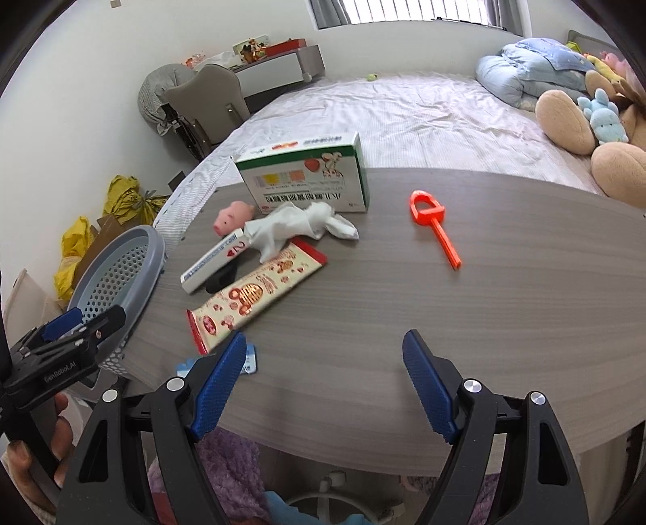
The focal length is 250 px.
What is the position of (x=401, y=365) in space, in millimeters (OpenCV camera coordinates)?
(52, 60, 153)

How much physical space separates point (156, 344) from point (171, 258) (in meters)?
0.13

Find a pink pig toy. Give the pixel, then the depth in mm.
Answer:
[232,216], 252 mm

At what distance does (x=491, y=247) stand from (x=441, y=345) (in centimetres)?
10.7

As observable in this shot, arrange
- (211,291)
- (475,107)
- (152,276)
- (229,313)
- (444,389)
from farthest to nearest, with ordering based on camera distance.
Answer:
1. (475,107)
2. (152,276)
3. (211,291)
4. (229,313)
5. (444,389)

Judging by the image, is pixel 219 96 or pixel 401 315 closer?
pixel 401 315

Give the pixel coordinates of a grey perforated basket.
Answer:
(105, 279)

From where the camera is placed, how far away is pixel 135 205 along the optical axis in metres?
1.05

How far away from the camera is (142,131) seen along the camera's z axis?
107.7 cm

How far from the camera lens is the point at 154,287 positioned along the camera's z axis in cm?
26.9

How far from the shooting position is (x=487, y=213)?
0.687ft

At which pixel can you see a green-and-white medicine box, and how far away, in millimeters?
[307, 178], 227 millimeters

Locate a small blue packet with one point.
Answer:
(248, 362)

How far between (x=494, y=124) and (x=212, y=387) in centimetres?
87.6

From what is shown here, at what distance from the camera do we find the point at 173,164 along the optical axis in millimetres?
1391

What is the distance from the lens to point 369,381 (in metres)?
0.15

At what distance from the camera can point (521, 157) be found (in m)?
0.40

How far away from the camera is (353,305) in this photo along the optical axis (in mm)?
190

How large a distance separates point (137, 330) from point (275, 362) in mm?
197

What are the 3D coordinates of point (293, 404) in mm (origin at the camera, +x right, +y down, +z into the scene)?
(-21, 88, 155)

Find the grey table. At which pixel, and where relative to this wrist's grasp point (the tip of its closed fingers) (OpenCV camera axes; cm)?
(444, 343), offset (8.2, 1.1, 2.4)

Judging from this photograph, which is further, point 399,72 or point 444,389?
point 399,72

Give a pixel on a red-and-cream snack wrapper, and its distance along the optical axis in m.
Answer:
(259, 295), 0.202 m
